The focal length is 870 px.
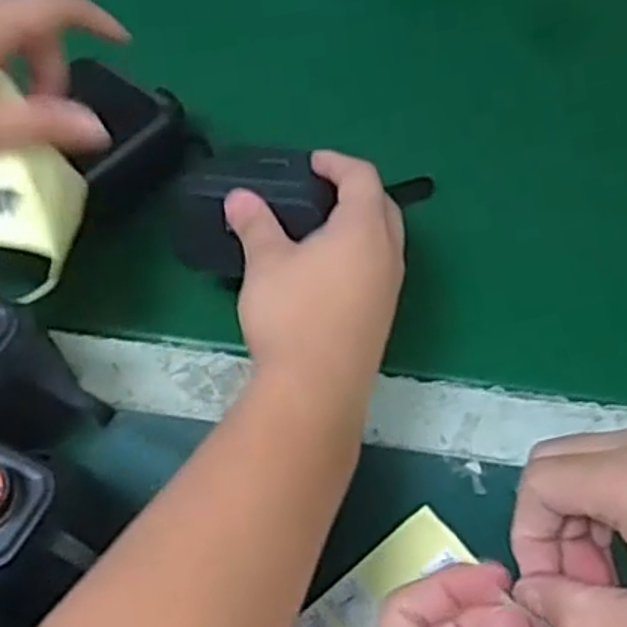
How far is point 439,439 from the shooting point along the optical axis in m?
0.46

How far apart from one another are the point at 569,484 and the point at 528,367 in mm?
493

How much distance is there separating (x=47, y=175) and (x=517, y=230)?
17.41 inches

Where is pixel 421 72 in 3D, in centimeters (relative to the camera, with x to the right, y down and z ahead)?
(9.8, -21.6, 75.2)

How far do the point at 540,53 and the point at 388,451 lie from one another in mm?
393

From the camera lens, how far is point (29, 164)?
413mm

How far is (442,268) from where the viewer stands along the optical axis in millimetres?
784

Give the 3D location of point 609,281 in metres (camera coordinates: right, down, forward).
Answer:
(0.245, -0.027, 0.702)

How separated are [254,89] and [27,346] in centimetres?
47.7

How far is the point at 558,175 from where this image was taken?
70.5cm

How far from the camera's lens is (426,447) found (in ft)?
1.49

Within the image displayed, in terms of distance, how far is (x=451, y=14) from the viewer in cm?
72.0

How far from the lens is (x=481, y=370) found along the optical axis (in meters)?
0.78

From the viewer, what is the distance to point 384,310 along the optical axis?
15.64 inches

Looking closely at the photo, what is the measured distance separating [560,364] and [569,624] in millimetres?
488

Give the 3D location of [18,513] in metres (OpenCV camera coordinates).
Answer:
(-0.113, 0.075, 0.353)

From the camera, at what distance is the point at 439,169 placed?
0.77 m
